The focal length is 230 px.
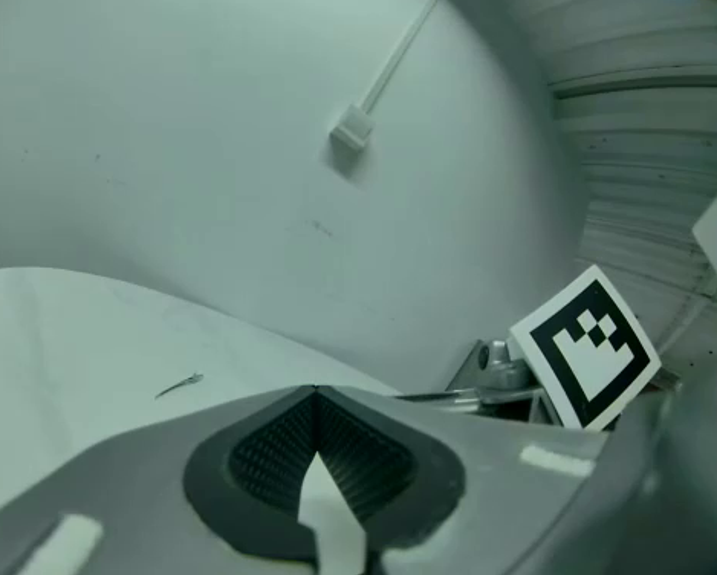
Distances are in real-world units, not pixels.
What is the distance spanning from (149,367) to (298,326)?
0.42 metres

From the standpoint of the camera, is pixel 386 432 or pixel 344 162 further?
pixel 344 162

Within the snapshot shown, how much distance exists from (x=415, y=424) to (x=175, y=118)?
642mm

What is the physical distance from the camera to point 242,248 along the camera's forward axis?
0.50 metres

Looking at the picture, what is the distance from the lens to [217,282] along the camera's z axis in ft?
1.62

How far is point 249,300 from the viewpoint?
54.6 cm

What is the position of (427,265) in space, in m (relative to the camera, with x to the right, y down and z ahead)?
(0.235, -0.073, 0.788)

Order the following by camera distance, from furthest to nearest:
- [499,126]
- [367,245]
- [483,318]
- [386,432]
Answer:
[483,318] > [499,126] > [367,245] > [386,432]

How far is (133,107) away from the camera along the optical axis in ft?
0.89

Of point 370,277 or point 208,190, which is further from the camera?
point 370,277

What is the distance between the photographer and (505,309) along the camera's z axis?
3.813 ft

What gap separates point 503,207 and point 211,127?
108.3 cm

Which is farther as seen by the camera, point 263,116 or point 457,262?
point 457,262

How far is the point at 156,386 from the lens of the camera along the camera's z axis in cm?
22.2

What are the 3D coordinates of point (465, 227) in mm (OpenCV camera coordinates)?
(399, -216, 824)

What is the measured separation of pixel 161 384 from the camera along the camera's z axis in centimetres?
22.9

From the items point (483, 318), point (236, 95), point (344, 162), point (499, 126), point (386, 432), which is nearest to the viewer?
point (386, 432)

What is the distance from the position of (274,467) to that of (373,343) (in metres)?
0.73

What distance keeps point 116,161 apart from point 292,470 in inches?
25.51

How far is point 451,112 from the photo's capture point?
0.65 meters

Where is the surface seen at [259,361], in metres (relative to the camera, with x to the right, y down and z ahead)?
(-0.200, 0.157, 0.436)

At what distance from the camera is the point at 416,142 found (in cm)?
62.5

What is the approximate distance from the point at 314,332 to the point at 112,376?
0.52m
